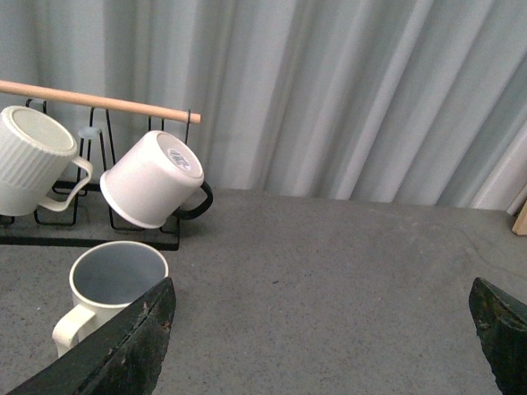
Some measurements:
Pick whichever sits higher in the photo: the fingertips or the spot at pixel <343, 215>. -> the spot at pixel <343, 215>
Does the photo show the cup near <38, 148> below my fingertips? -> no
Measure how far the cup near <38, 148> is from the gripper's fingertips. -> approximately 0.374 m
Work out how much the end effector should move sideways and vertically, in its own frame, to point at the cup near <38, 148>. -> left 0.260 m, down 0.058 m
